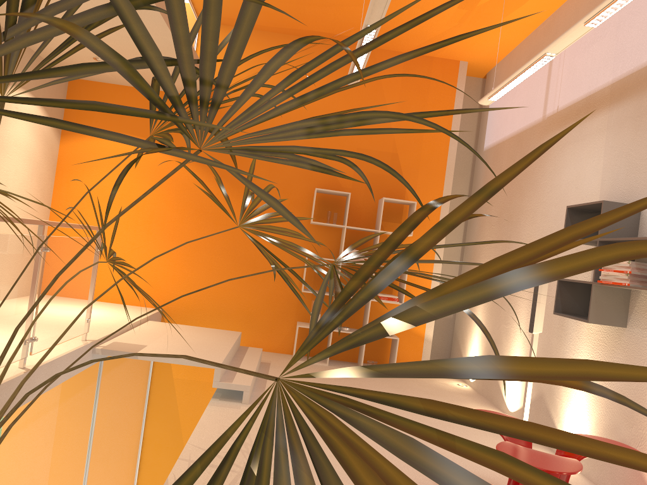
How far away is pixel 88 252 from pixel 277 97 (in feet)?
11.7

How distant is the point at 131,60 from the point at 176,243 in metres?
5.98

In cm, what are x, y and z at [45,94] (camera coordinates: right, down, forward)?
(-305, -162, 614)

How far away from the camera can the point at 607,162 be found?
13.3ft

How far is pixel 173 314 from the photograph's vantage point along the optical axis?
6711mm

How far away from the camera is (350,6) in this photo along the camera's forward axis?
5.82 m

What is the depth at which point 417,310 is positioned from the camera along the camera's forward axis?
70cm

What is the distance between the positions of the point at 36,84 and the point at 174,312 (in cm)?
290

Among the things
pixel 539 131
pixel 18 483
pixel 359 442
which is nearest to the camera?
pixel 359 442

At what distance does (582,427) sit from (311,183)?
13.2ft

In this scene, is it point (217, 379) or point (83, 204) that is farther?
point (83, 204)

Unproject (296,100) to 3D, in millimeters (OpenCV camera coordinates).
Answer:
(-49, -262, 1029)

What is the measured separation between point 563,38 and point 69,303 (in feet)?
12.2

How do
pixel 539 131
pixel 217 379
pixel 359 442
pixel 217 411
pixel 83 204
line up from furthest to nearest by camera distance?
pixel 83 204, pixel 539 131, pixel 217 379, pixel 217 411, pixel 359 442

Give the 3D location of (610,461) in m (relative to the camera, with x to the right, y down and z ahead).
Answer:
(0.30, 0.23, 0.59)

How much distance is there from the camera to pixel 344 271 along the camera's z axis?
1461 mm

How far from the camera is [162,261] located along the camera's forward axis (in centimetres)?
671

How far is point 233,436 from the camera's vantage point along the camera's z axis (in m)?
3.69

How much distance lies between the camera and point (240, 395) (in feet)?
15.4

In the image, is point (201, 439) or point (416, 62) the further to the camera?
point (416, 62)

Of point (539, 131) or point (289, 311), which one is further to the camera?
point (289, 311)

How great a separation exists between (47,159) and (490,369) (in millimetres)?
6759

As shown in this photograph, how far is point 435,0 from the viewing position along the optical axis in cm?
544
